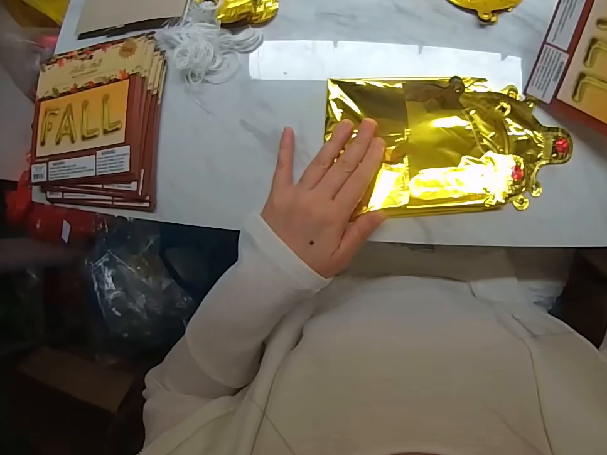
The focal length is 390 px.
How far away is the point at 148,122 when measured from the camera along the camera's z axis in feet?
1.307

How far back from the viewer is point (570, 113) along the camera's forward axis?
0.313m

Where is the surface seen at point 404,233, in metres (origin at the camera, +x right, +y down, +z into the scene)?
(0.099, 0.006, 0.371)

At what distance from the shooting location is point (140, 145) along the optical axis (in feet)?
1.306

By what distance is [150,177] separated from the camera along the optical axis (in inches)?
15.95

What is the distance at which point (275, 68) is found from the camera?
6.599ft

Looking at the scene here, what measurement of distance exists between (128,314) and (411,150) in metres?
0.730

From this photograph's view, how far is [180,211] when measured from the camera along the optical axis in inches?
16.00

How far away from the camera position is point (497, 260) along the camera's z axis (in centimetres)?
49.2

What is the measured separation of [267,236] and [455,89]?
234mm

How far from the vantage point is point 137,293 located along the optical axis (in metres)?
0.776

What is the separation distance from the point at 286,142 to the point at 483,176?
0.198 metres

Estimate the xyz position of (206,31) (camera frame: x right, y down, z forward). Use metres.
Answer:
(-0.121, -0.212, 0.388)

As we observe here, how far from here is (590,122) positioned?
0.302 meters

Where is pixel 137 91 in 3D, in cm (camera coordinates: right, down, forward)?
(-19.7, -14.4, 39.4)
